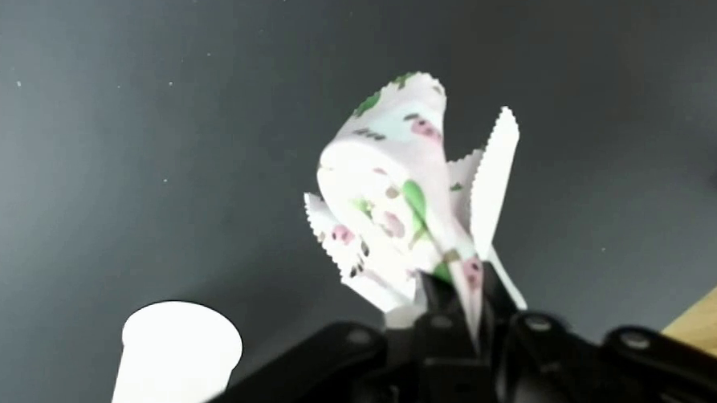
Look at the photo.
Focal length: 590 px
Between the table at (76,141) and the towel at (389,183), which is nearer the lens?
Closer: the towel
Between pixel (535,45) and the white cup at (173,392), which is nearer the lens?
Closer: pixel (535,45)
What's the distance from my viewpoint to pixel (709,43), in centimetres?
I'd say 34.2 cm.
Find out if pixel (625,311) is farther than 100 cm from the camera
No.
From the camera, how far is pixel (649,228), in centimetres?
Looks like 41.1 cm.
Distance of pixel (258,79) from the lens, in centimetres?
Close to 34.3 cm.
